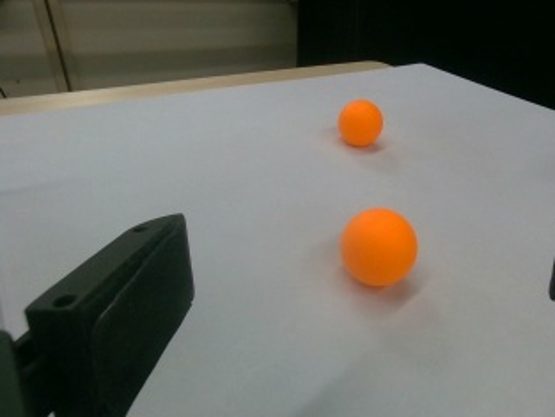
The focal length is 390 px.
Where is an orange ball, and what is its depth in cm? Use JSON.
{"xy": [380, 240], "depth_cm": 18.4}
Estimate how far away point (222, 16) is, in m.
1.480
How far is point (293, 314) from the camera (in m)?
0.184
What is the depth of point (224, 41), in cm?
152.8
